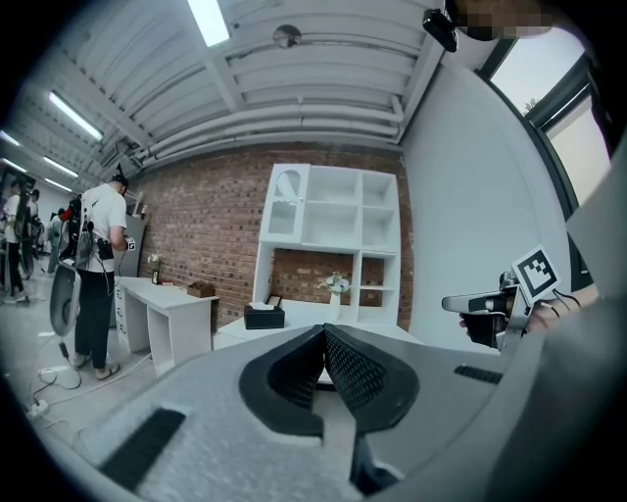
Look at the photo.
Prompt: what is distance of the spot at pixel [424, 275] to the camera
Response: 108.2cm

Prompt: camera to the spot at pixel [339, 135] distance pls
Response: 140.8cm

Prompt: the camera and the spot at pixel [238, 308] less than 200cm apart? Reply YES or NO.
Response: YES

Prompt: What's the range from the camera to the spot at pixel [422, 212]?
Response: 114.6cm

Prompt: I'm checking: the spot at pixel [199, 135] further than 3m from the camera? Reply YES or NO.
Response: NO

